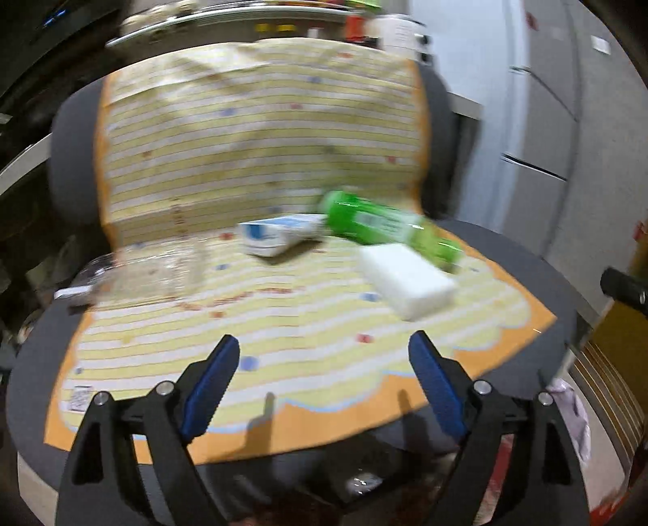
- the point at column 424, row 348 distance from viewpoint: 0.10 m
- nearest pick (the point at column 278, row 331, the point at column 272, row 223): the point at column 278, row 331
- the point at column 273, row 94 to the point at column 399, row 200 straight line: 0.31 m
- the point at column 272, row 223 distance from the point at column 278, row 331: 0.17 m
